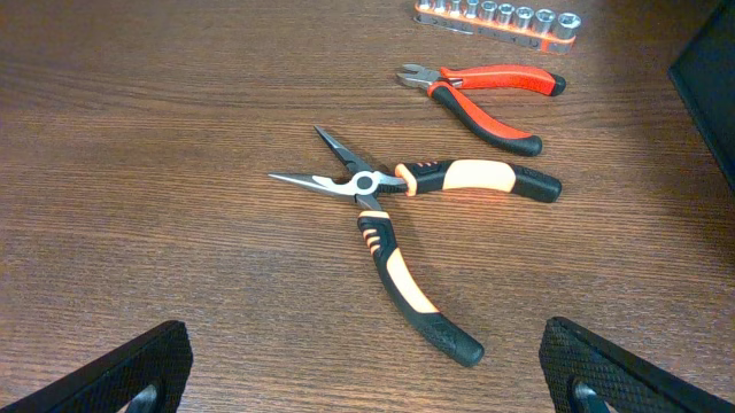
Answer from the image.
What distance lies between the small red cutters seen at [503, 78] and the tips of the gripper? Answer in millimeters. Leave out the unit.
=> 218
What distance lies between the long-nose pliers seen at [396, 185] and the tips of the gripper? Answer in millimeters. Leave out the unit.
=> 126
